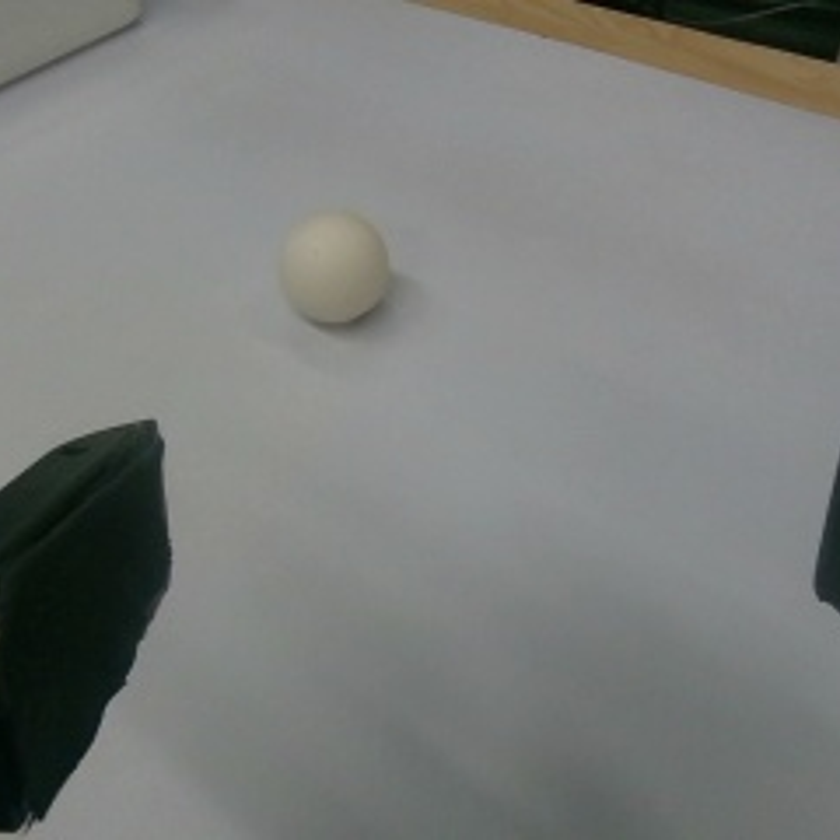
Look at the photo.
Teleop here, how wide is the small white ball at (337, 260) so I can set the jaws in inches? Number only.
1.4

